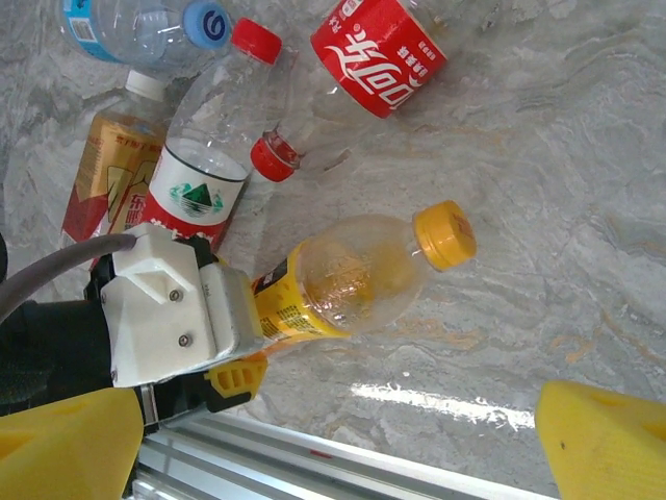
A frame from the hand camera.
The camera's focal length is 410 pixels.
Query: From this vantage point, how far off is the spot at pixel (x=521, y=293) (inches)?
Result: 8
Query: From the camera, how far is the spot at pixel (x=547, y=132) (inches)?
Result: 8
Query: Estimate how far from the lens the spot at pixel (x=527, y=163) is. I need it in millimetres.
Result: 211
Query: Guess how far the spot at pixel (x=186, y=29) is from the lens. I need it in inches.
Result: 12
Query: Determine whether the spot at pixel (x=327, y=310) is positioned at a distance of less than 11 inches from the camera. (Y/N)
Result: Y.
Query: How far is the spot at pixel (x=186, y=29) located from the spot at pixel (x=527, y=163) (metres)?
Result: 0.25
